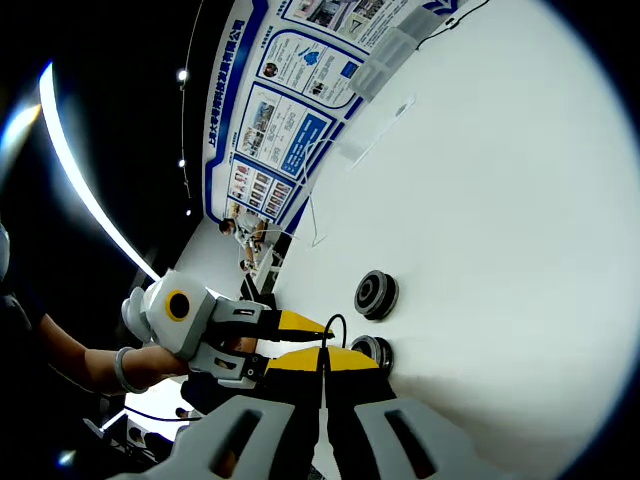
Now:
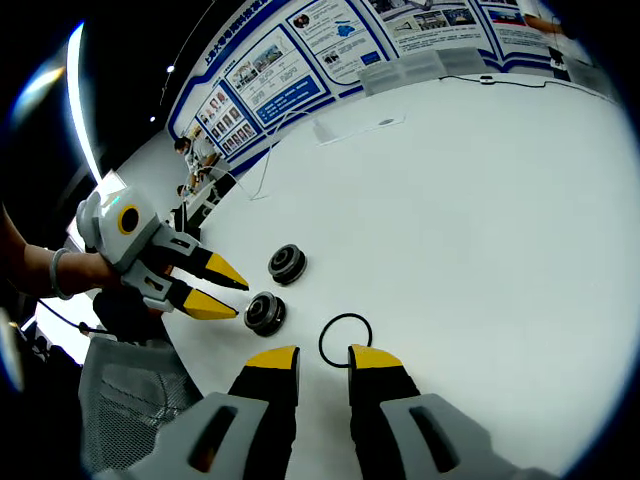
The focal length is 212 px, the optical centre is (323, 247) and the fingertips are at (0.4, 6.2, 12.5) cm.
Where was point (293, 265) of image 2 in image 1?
[383, 293]
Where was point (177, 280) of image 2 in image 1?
[251, 354]
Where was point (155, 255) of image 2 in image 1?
[219, 333]
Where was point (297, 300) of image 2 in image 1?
[402, 332]
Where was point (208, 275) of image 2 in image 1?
[285, 335]
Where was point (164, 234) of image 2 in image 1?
[223, 308]
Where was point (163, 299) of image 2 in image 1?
[239, 378]
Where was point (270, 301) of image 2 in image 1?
[370, 345]
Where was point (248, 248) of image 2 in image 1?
[327, 294]
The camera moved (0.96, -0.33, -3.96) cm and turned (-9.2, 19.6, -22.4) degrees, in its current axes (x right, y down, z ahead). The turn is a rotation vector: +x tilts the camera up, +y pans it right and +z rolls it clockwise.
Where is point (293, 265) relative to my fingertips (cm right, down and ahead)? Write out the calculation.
In image 1: (383, 293)
Lens distortion: small
Corrected for the turn = (383, 293) rotated by (9.2, -19.6, 22.4) degrees = (296, 263)
Parallax in x = 296 - 293 = 3 px, too small to triangulate
Depth ≈ 21.4 cm
Right of the camera = (x - centre x) · depth / focal length = (293 - 323) · 21.4 / 212 = -3.0 cm
Down from the camera = (y - centre y) · depth / focal length = (265 - 247) · 21.4 / 212 = 1.8 cm
Offset = (right, down, depth) - fingertips = (-3.0, 1.8, 21.4) - (0.4, 6.2, 12.5) = (-3.4, -4.4, 8.9) cm
If I closed now, would that point be between the fingertips? no
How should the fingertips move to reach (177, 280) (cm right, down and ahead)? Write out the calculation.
In image 1: (251, 354)
Lens distortion: too large to triangulate
Depth ≈ 16.4 cm
Right of the camera ≈ -13.9 cm
Down from the camera ≈ 3.1 cm
Offset = (right, down, depth) - fingertips = (-13.9, 3.1, 16.4) - (0.4, 6.2, 12.5) = (-14.3, -3.1, 3.9) cm
If I closed now, would that point be between the fingertips? no
